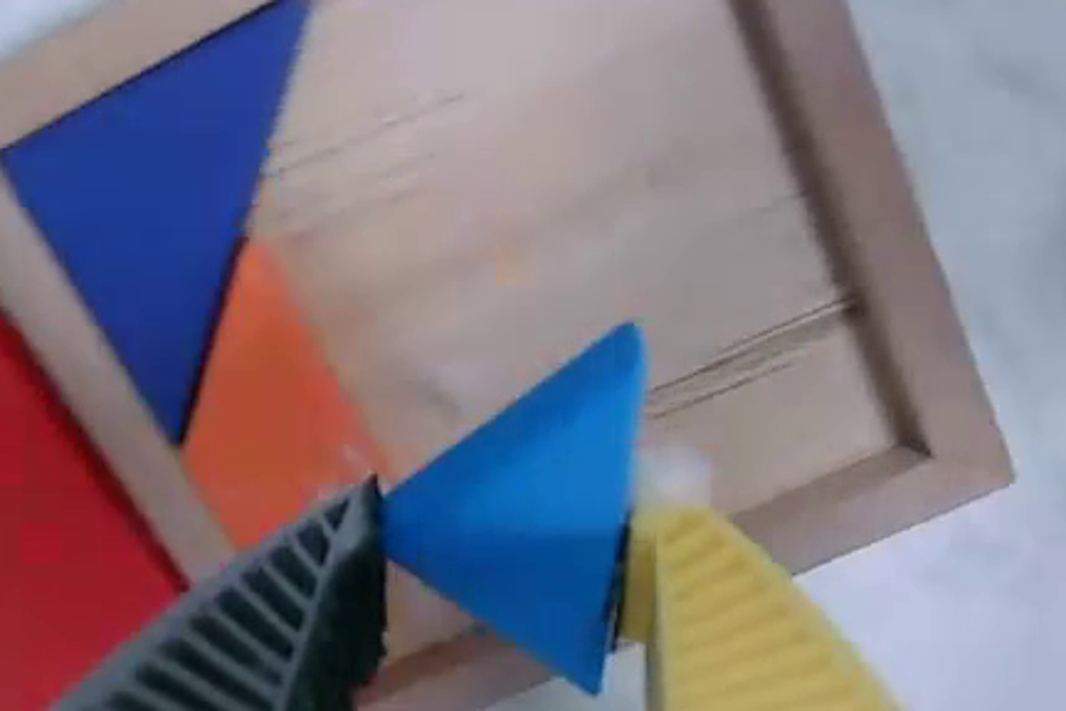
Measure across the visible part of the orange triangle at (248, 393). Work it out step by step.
Physical size ~ 2.4 cm
Opposite edges: (191, 425), (325, 351)
Apparent size = sqrt((325 - 191)**2 + (425 - 351)**2) = 153 px
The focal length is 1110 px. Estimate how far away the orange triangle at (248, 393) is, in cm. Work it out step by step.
Distance = focal length * physical size / apparent size = 1110 * 2.4 / 153 = 17.4 cm
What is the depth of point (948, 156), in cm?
16.3
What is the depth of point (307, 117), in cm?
16.2
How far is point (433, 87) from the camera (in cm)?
16.0
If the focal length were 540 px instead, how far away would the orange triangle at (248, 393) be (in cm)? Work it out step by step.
Distance = focal length * physical size / apparent size = 540 * 2.4 / 153 = 8.5 cm
